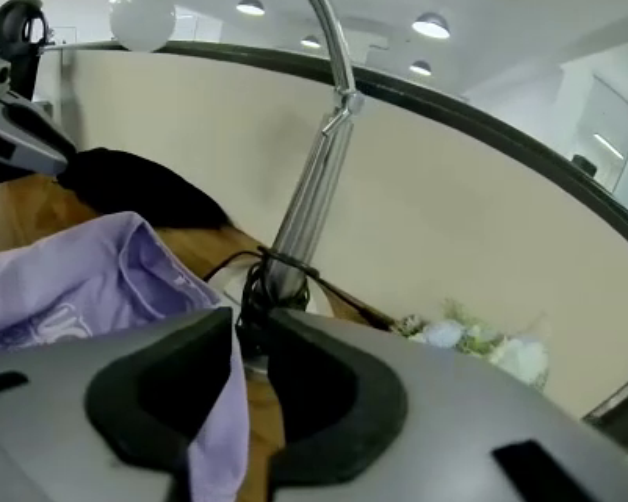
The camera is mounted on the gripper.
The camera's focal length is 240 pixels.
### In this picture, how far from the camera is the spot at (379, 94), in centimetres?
22.9

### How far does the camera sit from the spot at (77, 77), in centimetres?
37.6

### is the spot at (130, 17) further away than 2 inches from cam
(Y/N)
Y.

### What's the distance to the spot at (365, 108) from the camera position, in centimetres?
23.9

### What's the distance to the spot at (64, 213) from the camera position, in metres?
0.243

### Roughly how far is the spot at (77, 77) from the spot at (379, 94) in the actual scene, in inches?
35.9

